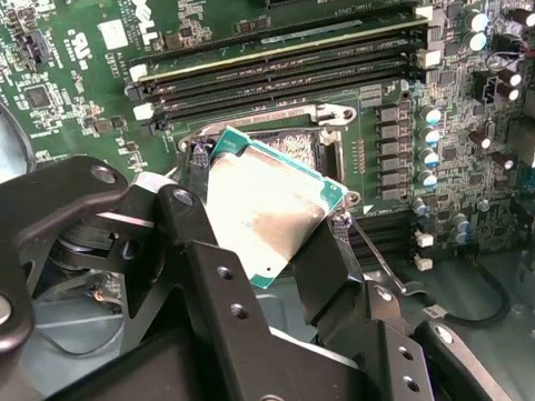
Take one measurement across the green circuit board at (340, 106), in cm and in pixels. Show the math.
Actual size ≈ 28.7 cm
Endpoints: (10, 106), (521, 106)
Size in the image = 521 − 10 = 511 px
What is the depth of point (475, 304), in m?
0.270
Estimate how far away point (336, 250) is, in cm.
13.5
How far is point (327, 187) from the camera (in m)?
0.149
